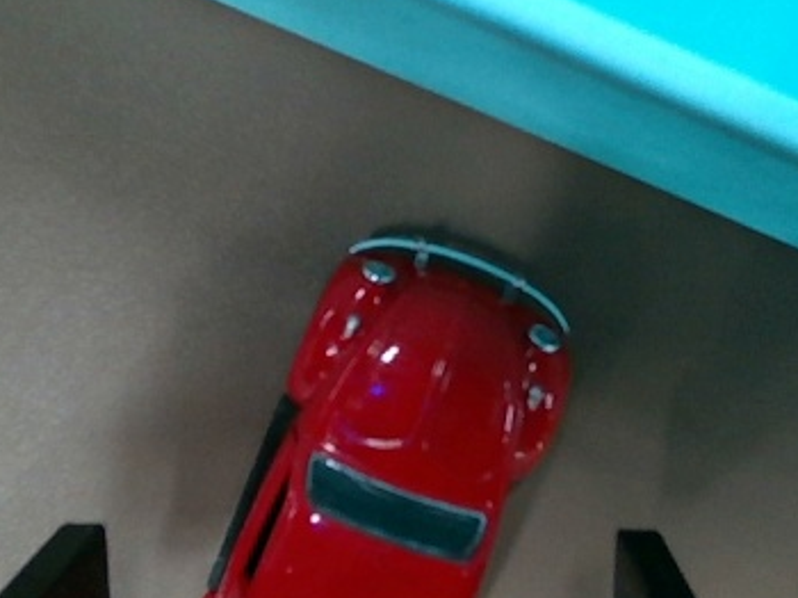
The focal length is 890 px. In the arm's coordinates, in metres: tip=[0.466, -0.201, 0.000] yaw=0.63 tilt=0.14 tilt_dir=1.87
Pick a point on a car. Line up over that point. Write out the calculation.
Car: pixel (418, 409)
Spot straight below the gripper: (368, 551)
Offset right in the picture: about 0.008 m
Offset up in the picture: about 0.030 m
Picture right, in the arm's axes = (cos(yaw), sin(yaw)) = (cos(0.63), sin(0.63)) = (0.808, 0.589)
Picture up, in the arm's axes = (-sin(yaw), cos(yaw)) = (-0.589, 0.808)
Move = offset right * picture right + offset up * picture up = 0.008 * (0.808, 0.589) + 0.030 * (-0.589, 0.808) = (-0.011, 0.029) m
Goal = tip + move = (0.466, -0.201) + (-0.011, 0.029) = (0.455, -0.172) m
Length of the move = sqrt((-0.011)^2 + 0.029^2) = 0.031 m
Lined up before the move (within 0.02 m)? 0.031 >= 0.02, so no
